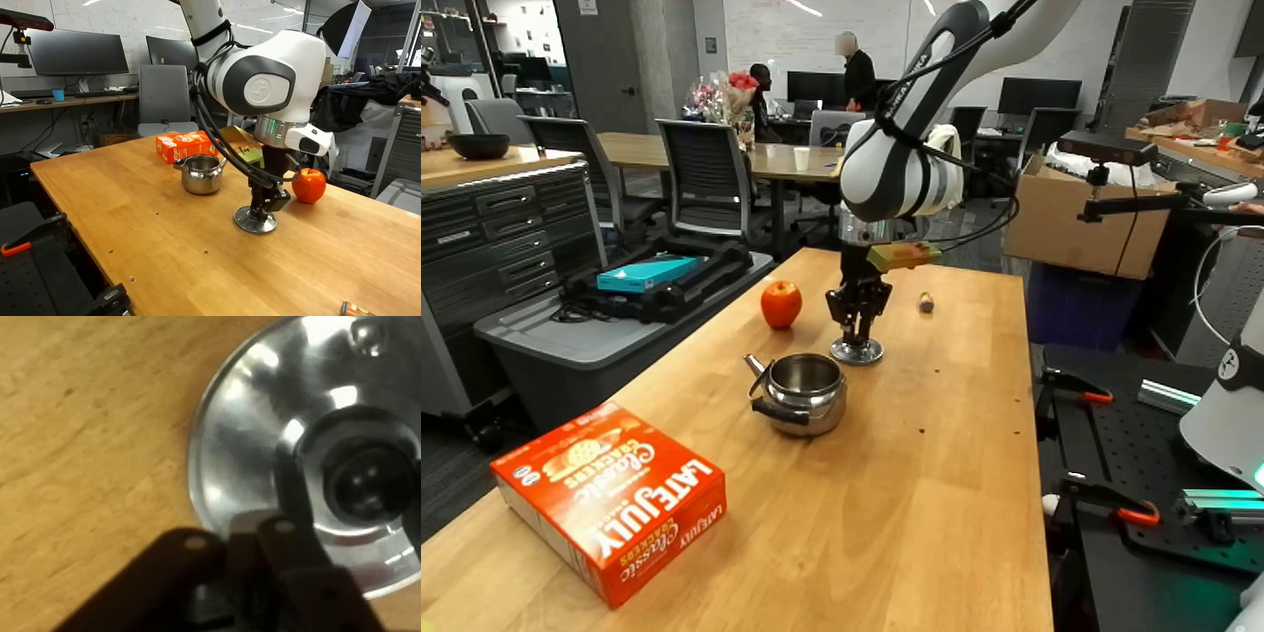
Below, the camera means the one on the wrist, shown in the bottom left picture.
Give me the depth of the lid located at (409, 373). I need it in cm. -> roughly 16.8 cm
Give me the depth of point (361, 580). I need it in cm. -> roughly 18.8 cm
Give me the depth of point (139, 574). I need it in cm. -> roughly 11.1 cm
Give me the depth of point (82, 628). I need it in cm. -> roughly 9.7 cm
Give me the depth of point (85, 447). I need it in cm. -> roughly 18.1 cm
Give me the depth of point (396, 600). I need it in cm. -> roughly 20.7 cm
